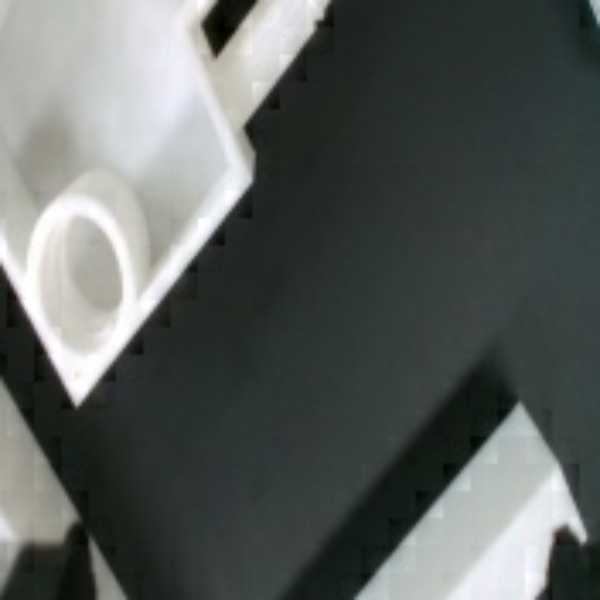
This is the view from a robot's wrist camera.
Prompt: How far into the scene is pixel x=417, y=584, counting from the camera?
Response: 20.5 cm

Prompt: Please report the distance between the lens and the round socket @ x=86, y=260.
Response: 19.0 cm

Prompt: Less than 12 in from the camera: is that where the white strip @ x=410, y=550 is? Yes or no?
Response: Yes

